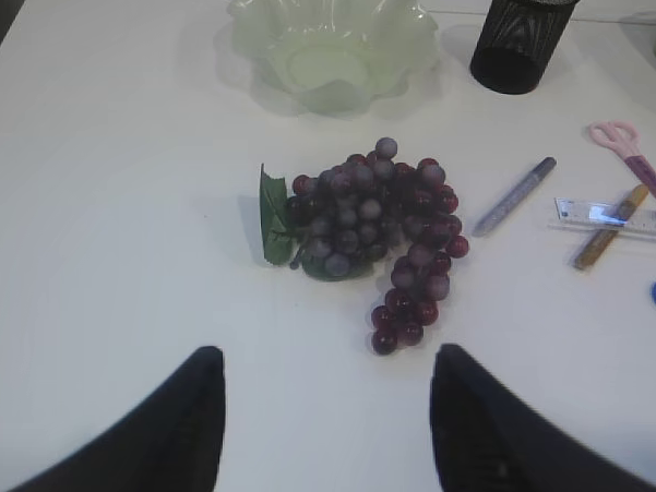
For alignment with the grape at (386, 146), the direction of travel is right.
Along the gripper's pointing direction, the grape at (386, 146) lies ahead of the fingertips by 33 cm.
Along the gripper's pointing direction, the silver glue pen at (520, 192) lies ahead of the fingertips by 37 cm.
Relative to the gripper, the silver glue pen at (520, 192) is on the right.
